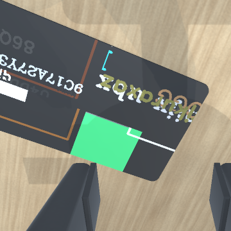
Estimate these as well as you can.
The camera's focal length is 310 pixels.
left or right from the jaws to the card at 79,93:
left
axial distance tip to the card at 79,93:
2.7 centimetres
